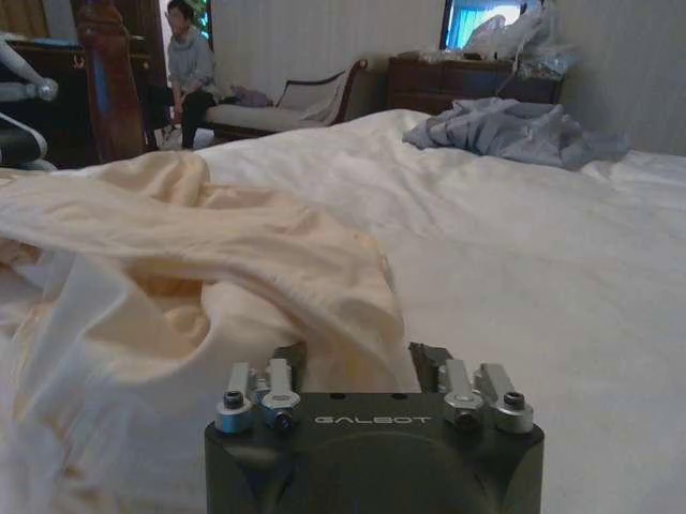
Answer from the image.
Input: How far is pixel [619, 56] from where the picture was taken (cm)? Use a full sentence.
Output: The camera's distance to pixel [619, 56] comes out to 279.1 centimetres.
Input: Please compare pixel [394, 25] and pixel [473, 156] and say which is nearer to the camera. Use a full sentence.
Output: The nearer to the camera, of pixel [394, 25] and pixel [473, 156], is pixel [473, 156].
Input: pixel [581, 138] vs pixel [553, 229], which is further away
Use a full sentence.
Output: Between pixel [553, 229] and pixel [581, 138], the one that lies farther from the camera is pixel [581, 138].
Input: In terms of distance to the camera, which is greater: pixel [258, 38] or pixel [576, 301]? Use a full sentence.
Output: Comparing pixel [576, 301] and pixel [258, 38], the more distant object is pixel [258, 38].
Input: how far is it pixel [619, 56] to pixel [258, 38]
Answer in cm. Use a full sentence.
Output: Going straight from pixel [619, 56] to pixel [258, 38] covers 301.8 centimetres.
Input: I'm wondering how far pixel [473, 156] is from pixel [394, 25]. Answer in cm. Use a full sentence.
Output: The direct distance between pixel [394, 25] and pixel [473, 156] works out to 294.1 centimetres.
